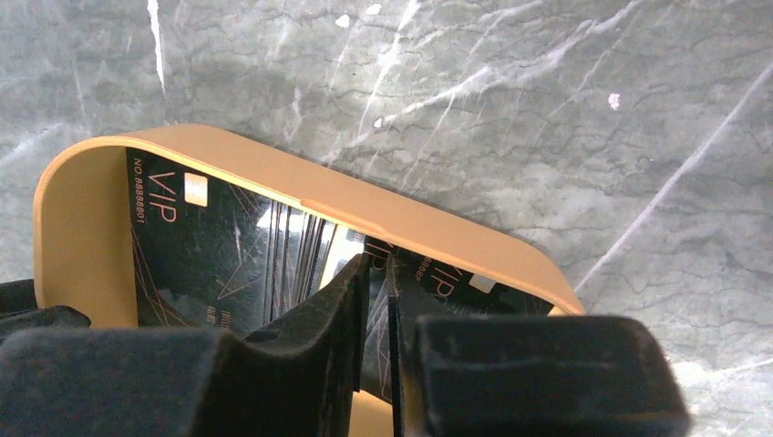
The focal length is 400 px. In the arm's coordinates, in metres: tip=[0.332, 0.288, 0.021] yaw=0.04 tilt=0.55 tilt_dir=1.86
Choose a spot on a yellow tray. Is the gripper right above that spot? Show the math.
Yellow tray: at (84, 259)
Going straight down, the gripper lands at: (384, 252)
Gap right in the picture ≈ -0.101 m
Gap up in the picture ≈ 0.008 m
Picture right, in the arm's axes = (cos(yaw), sin(yaw)) = (cos(0.04), sin(0.04)) = (0.999, 0.040)
Picture up, in the arm's axes = (-sin(yaw), cos(yaw)) = (-0.040, 0.999)
Move = gap right * picture right + gap up * picture up = -0.101 * (0.999, 0.040) + 0.008 * (-0.040, 0.999) = (-0.101, 0.004) m
New position = tip + move = (0.332, 0.288) + (-0.101, 0.004) = (0.231, 0.292) m
Distance to move = sqrt((-0.101)^2 + 0.004^2) = 0.101 m
Lined up (within 0.02 m)? 0.101 >= 0.02, so no
